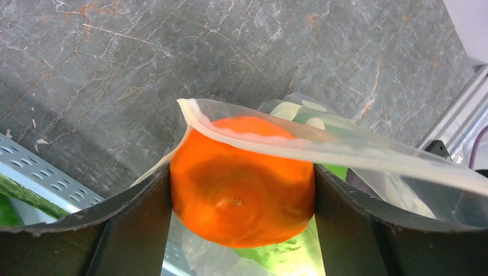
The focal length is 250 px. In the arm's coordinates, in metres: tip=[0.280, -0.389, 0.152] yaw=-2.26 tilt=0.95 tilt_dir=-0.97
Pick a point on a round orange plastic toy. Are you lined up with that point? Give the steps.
Round orange plastic toy: at (243, 191)
Where the gripper would land if lowered vertically: (244, 169)
Gap right in the image ≈ -0.011 m
Gap up in the image ≈ -0.007 m
Image right, in the arm's axes = (cos(yaw), sin(yaw)) = (cos(-2.26), sin(-2.26)) = (-0.636, -0.772)
Image up, in the arm's axes = (-sin(yaw), cos(yaw)) = (0.772, -0.636)
Move = gap right × image right + gap up × image up = -0.011 × (-0.636, -0.772) + (-0.007) × (0.772, -0.636) = (0.002, 0.013) m
Goal = tip + move = (0.280, -0.389) + (0.002, 0.013) = (0.282, -0.376) m
Distance to move = √(0.002² + 0.013²) = 0.013 m
Lined up (within 0.02 m)? 0.013 < 0.02, so yes
